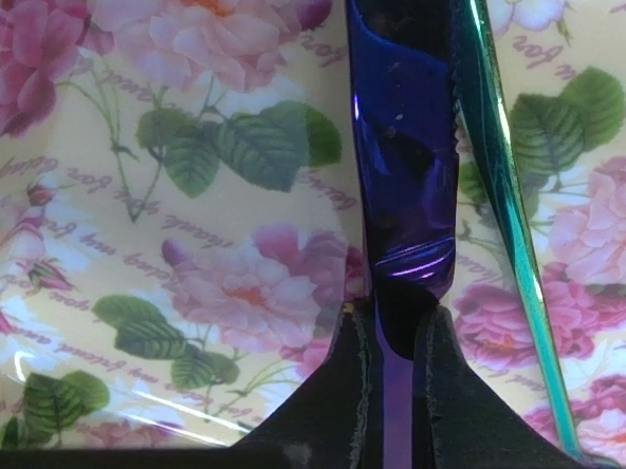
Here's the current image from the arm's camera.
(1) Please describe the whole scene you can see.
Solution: A shiny blue-purple utensil with a serrated edge is between the dark gripper fingers at the bottom of the view. To its right is a slim, shiny green utensil. Behind them is a glossy cream surface printed with pink flowers, green leaves and cursive writing.
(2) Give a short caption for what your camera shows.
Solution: Shiny utensils over a floral surface
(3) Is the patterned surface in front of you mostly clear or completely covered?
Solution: Mostly clear
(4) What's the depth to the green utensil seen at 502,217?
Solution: 13.1 cm
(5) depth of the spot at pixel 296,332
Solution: 16.0 cm
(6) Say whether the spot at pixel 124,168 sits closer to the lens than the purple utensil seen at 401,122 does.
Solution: nope
